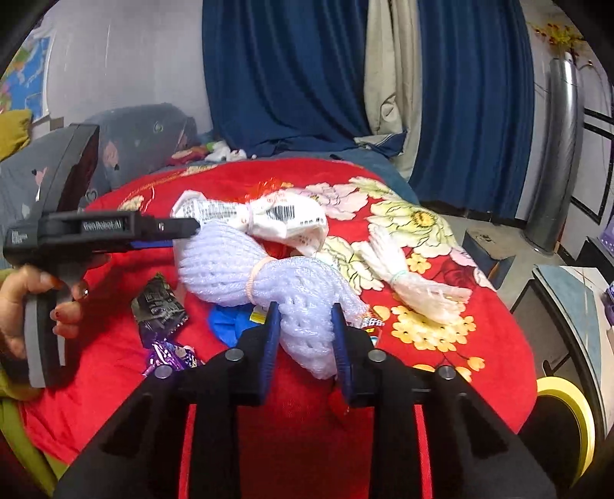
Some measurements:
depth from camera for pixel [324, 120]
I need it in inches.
58.6 in
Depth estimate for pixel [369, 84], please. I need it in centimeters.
120.5 cm
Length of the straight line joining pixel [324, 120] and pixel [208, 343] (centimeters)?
167.8 cm
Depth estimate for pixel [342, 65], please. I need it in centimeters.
119.7 cm
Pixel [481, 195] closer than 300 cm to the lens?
yes
